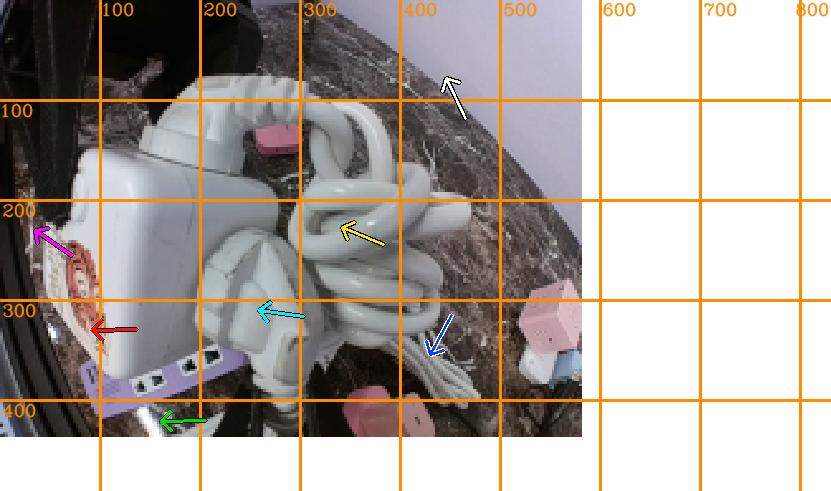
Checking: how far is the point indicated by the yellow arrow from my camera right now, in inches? 3.2 inches
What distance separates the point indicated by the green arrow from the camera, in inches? 8.5 inches
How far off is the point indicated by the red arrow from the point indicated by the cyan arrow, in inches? 1.7 inches
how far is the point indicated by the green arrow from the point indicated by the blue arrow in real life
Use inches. 9.6 inches
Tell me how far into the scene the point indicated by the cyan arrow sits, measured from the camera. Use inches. 3.0 inches
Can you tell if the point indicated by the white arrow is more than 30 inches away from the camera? No
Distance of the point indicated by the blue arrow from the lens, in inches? 9.4 inches
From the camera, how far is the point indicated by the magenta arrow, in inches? 11.0 inches
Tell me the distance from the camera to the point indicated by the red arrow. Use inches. 2.6 inches
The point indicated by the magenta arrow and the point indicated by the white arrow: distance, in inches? 28.1 inches
